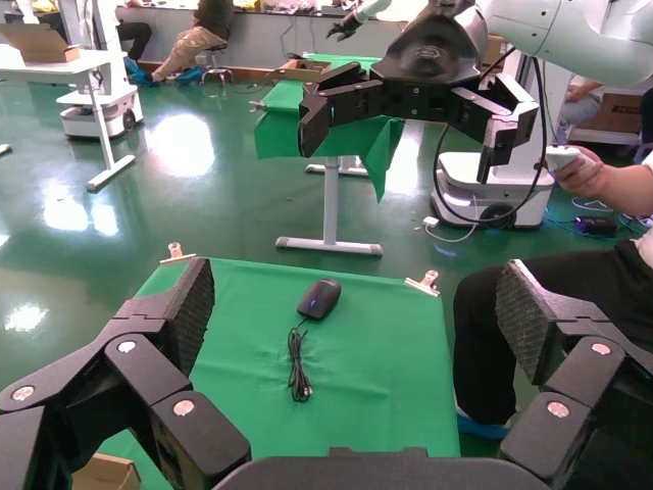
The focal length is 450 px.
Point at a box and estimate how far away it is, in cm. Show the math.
Position in the image: (617, 117)
Edge pixels: (608, 131), (610, 94)
Apparent size = sqrt((610 - 608)^2 + (131 - 94)^2) = 37 px
Physical size ≈ 33.7 cm
Depth = focal length * physical size / apparent size = 450 * 33.7 / 37 = 409.9 cm
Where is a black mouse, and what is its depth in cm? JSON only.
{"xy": [319, 300], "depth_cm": 90.3}
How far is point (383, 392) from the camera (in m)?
0.747
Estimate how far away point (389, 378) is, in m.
0.773
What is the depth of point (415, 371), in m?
0.790
